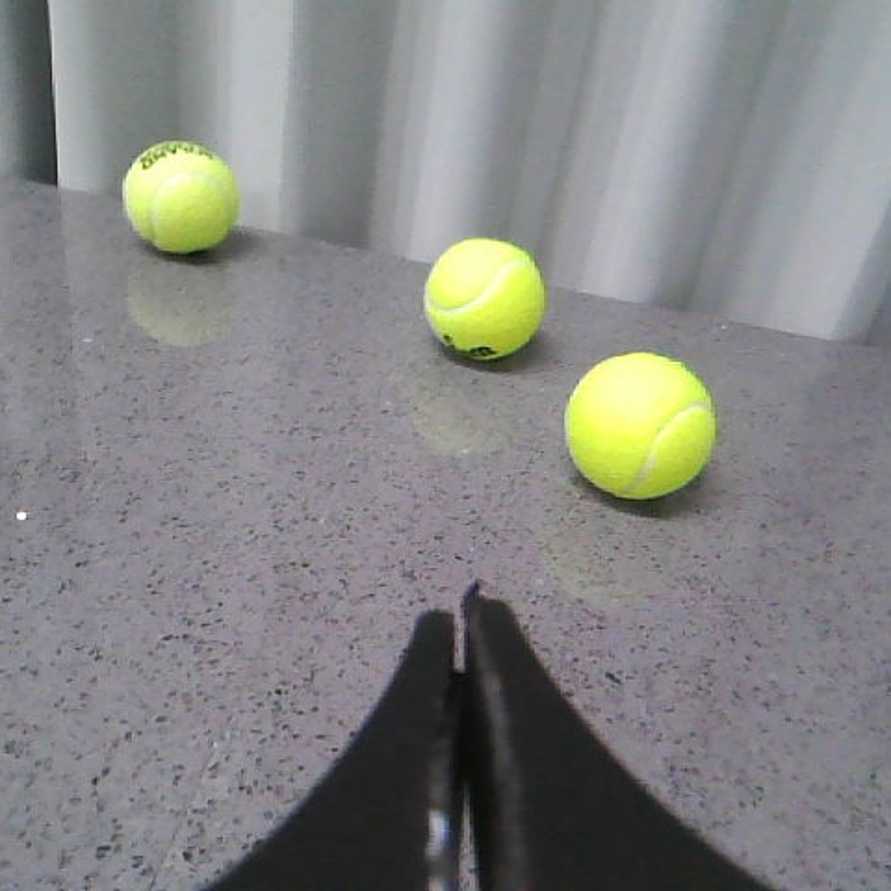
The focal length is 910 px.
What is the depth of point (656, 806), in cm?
7.2
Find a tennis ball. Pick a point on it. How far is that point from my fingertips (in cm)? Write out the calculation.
Where the fingertips would meet: pixel (472, 674), depth: about 11.7 cm
Tennis ball: pixel (637, 409), depth: about 39.4 cm
Forward = object depth - fingertip depth = 39.4 - 11.7 = 27.7 cm
Right of the fingertips: about 7.8 cm
Down from the fingertips: about -3.8 cm
Distance = sqrt(forward^2 + right^2 + down^2) = sqrt(27.7^2 + 7.8^2 + (-3.8)^2) = 29.0 cm
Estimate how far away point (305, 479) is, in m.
0.401
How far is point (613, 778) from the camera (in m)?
0.076
